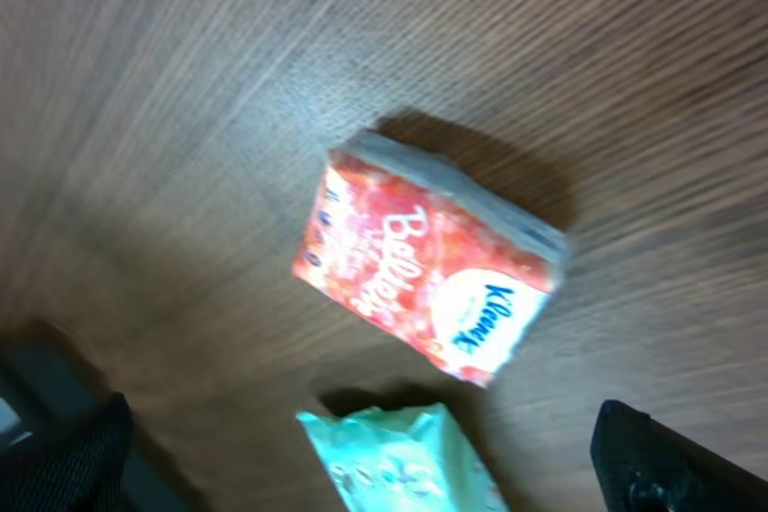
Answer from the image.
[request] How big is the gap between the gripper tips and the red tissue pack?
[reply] Around 5.4 cm
